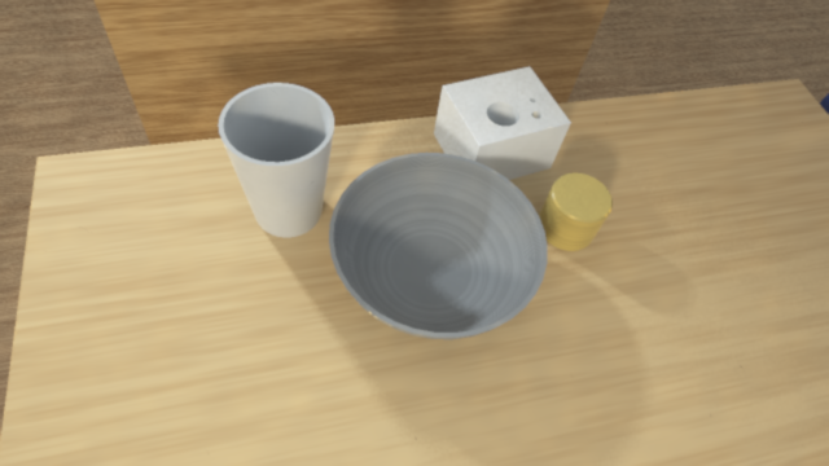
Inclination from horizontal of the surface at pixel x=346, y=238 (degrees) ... 59
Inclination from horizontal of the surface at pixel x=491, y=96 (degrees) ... 2
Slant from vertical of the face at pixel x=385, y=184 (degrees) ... 27
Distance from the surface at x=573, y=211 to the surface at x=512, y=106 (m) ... 0.10
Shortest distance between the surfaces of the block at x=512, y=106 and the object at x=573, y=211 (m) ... 0.03
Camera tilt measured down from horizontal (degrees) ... 56
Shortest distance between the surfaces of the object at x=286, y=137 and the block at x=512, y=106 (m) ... 0.11
